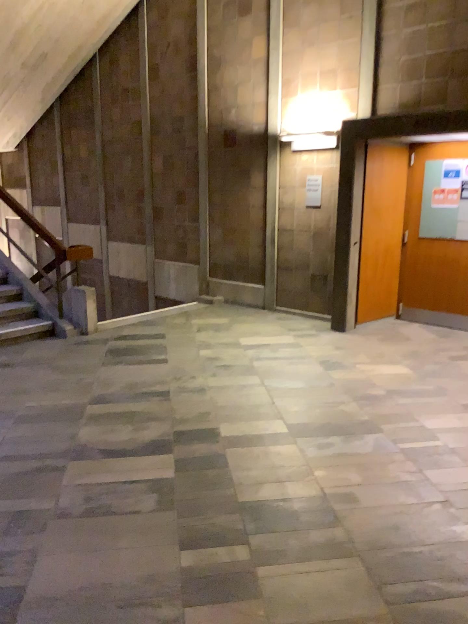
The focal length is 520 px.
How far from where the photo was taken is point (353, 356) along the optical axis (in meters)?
4.85

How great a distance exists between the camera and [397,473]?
9.36ft

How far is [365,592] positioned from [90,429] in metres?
2.02

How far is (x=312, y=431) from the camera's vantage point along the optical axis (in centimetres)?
336

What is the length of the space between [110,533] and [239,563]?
2.01 feet

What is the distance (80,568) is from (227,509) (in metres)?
0.72

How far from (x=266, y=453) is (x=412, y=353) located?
244 centimetres

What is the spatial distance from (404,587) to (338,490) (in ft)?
2.25

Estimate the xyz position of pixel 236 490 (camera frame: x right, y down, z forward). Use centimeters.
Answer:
(2, 96, 269)

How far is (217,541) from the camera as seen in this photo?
2.30 meters

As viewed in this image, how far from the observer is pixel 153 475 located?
284 cm

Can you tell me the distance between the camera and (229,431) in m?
3.38

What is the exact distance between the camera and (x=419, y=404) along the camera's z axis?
379 cm

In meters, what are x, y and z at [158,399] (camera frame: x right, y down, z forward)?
(-0.56, 0.71, 3.89)

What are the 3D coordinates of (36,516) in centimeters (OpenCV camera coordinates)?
(-93, 101, 246)

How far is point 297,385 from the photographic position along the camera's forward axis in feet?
13.6

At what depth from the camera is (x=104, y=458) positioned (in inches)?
119
